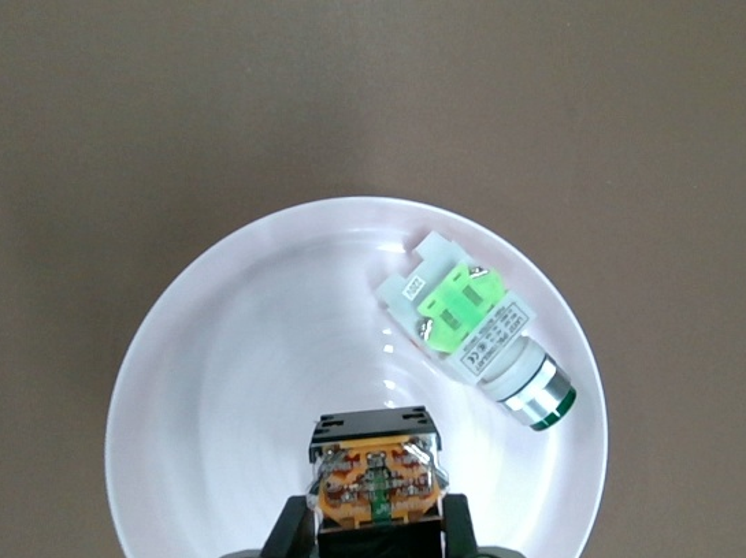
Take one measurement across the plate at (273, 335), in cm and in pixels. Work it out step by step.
Physical size: about 17.9 cm
Opposite edges: (112, 396), (599, 385)
Size in pixels = sqrt((599 - 112)^2 + (396 - 385)^2) = 487 px
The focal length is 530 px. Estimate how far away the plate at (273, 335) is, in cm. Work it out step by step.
Depth = focal length * physical size / size in pixels = 530 * 17.9 / 487 = 19.5 cm
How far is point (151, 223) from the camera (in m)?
0.199
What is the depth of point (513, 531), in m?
0.217
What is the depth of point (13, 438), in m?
0.192
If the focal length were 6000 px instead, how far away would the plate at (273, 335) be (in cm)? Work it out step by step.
Depth = focal length * physical size / size in pixels = 6000 * 17.9 / 487 = 220.5 cm
